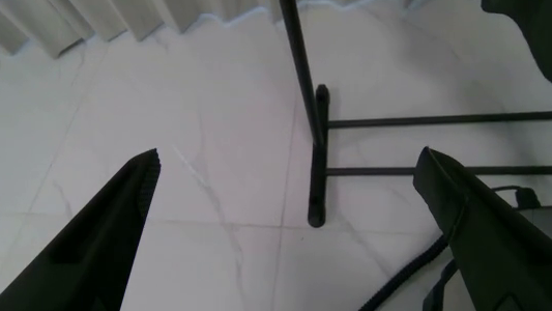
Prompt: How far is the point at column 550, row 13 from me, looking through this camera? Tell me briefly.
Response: About 0.485 m from the camera.

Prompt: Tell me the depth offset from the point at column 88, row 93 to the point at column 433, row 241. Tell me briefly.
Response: Looks like -0.474 m.

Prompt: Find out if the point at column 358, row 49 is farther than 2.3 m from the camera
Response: No

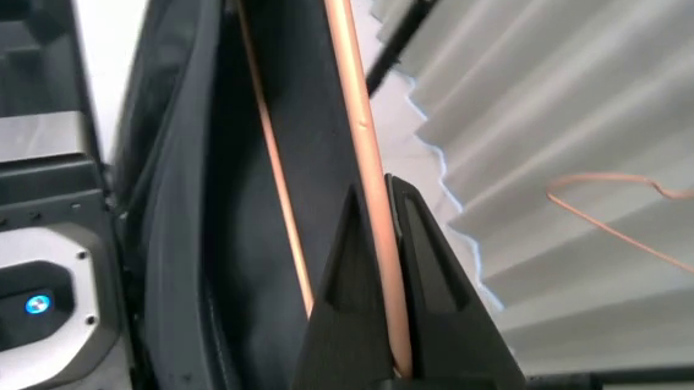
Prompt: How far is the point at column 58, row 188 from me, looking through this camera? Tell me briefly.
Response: About 0.388 m from the camera.

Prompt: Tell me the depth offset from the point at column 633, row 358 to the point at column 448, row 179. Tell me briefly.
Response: Looks like 0.585 m.

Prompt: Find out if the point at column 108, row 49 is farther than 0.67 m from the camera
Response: Yes

